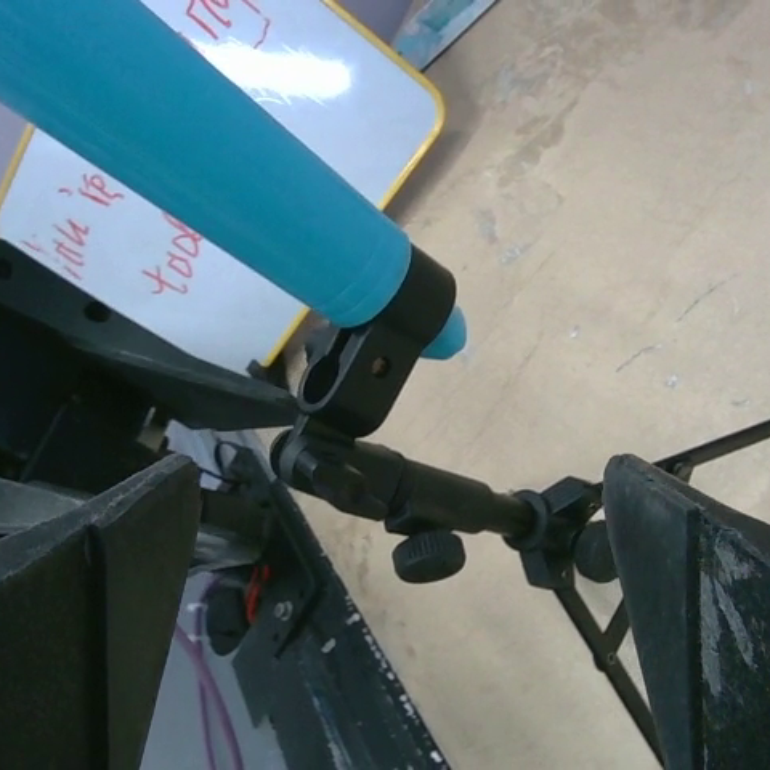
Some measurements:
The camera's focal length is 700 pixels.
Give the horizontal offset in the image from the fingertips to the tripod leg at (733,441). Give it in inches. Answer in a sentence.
The horizontal offset in the image from the tool tip to the tripod leg at (733,441) is 5.6in to the right.
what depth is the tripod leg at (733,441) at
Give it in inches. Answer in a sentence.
Measured from the camera, the tripod leg at (733,441) is 11.7in away.
